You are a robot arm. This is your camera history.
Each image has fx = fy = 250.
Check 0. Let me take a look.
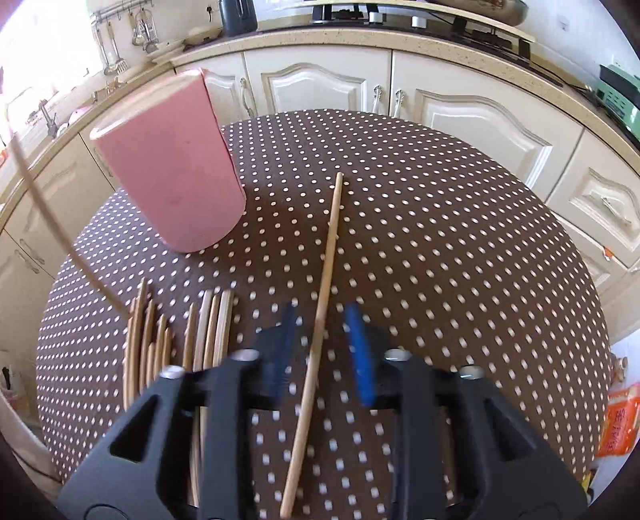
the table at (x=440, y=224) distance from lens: 6.7 inches.
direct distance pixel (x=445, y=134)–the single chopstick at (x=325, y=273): 8.8 inches.
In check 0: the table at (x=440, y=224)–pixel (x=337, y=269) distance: 3.4 inches.
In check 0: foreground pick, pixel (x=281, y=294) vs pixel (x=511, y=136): Pixel (x=281, y=294).
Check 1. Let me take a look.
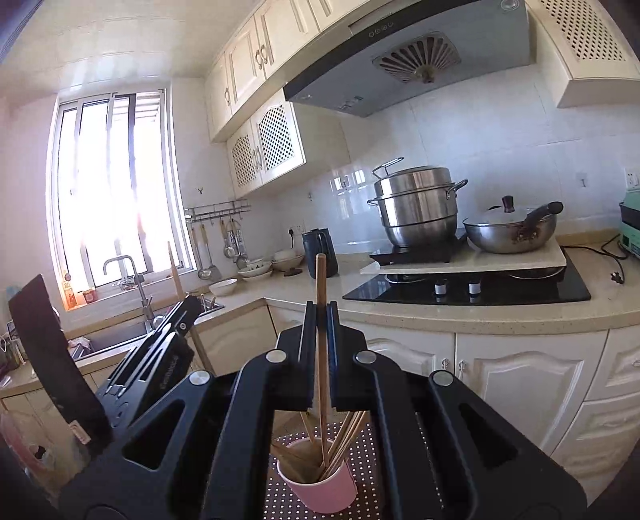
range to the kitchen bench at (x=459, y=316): 19.2 inches.
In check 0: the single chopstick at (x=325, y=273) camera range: 5.9 inches.
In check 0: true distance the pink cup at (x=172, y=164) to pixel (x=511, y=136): 21.6 inches.
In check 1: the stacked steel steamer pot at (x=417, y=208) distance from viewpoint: 27.9 inches.
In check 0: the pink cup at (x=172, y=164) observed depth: 4.7 inches.
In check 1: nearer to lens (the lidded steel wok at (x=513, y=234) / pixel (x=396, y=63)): The lidded steel wok at (x=513, y=234).
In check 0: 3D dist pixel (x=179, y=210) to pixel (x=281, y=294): 3.4 inches.
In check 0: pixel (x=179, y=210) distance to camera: 5.6 inches.
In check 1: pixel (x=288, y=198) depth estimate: 67.2 inches.
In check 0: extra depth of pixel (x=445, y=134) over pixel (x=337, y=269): 3.3 inches.
